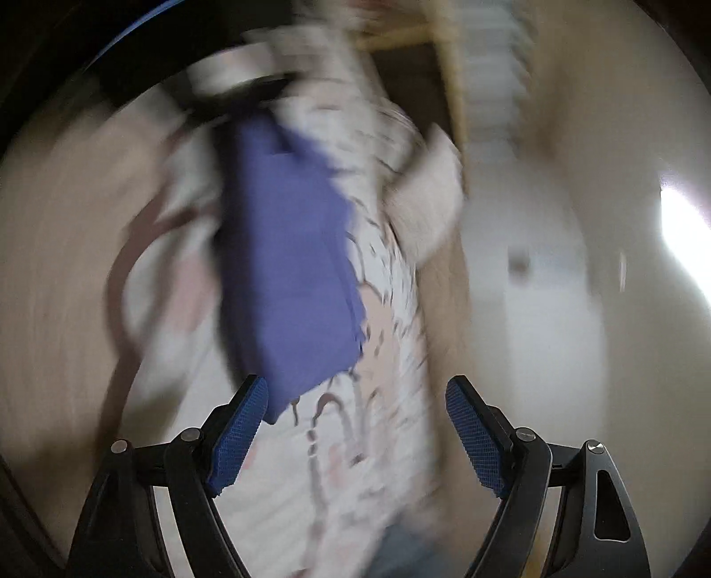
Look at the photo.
**How much further away from here is the surface at (432, 145) than the surface at (289, 531), in cm? Roughly is fine. Say it as you would aloud.**
Sixty-two centimetres

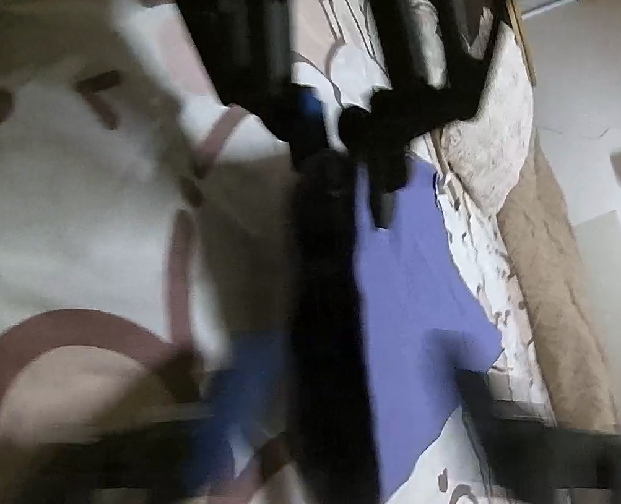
**How much further away from here is the surface at (602, 151) than the surface at (100, 341), in cm? Roughly is fine. Say it as you would aloud.**
Ninety centimetres

